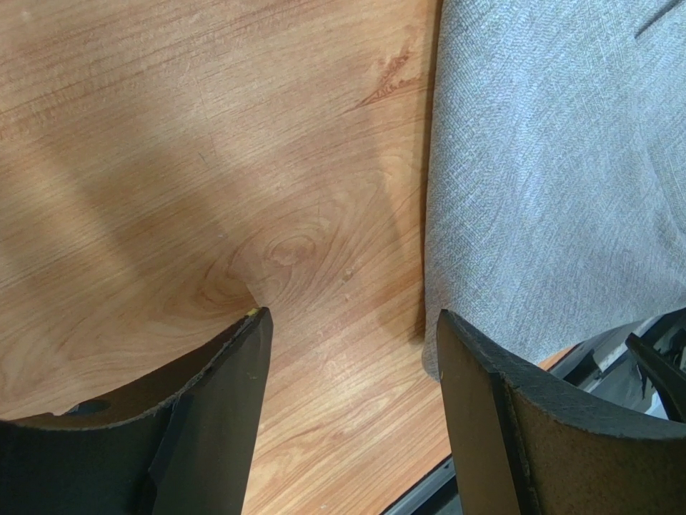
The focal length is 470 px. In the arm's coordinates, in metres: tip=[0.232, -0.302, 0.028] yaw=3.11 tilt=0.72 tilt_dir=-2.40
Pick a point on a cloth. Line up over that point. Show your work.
Cloth: at (592, 88)
Going straight down, the gripper lands at: (321, 295)
Gap right in the image: about 0.128 m
Gap up in the image: about 0.069 m
Image right, in the arm's axes = (cos(yaw), sin(yaw)) = (cos(3.11), sin(3.11)) = (-1.000, 0.032)
Image up, in the arm's axes = (-sin(yaw), cos(yaw)) = (-0.032, -1.000)
Move = gap right * image right + gap up * image up = 0.128 * (-1.000, 0.032) + 0.069 * (-0.032, -1.000) = (-0.130, -0.065) m
Target = tip + move = (0.232, -0.302) + (-0.130, -0.065) = (0.102, -0.367) m
Distance to move = sqrt((-0.130)^2 + (-0.065)^2) = 0.145 m
Lined up already (within 0.02 m)? 0.145 >= 0.02, so no
